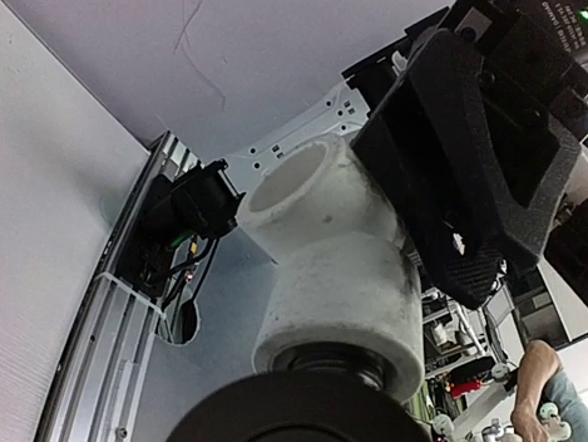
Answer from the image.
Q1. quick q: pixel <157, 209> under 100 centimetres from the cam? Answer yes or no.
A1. yes

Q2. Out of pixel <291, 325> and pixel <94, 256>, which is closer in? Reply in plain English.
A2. Of pixel <291, 325> and pixel <94, 256>, the one in front from the camera's view is pixel <291, 325>.

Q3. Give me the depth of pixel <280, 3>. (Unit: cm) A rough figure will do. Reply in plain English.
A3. The camera sees pixel <280, 3> at a depth of 53 centimetres.

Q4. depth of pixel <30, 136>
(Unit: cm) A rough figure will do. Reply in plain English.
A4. Pixel <30, 136> appears at a camera distance of 46 centimetres.

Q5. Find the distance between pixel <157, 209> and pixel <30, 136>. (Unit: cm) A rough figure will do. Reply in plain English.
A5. A string stretched from pixel <157, 209> to pixel <30, 136> would measure 19 centimetres.

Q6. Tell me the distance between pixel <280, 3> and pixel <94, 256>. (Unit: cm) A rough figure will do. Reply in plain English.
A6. From pixel <280, 3> to pixel <94, 256> it is 41 centimetres.

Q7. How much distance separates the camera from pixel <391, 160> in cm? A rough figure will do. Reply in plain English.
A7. The z-distance from the camera to pixel <391, 160> is 13 centimetres.

